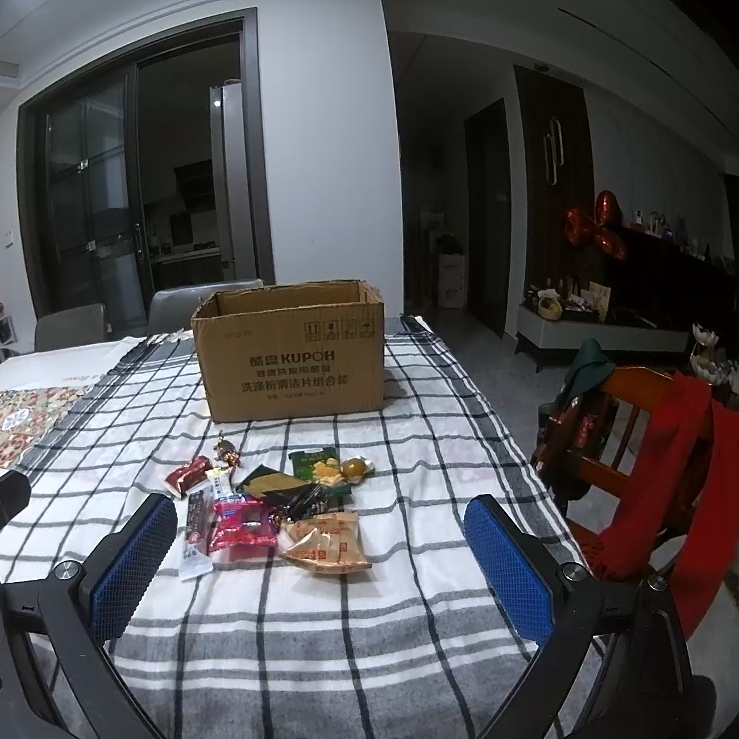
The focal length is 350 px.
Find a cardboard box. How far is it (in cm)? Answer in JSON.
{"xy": [292, 353], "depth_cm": 42.2}
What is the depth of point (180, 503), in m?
0.335
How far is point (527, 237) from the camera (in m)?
2.057
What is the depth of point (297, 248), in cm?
149.9
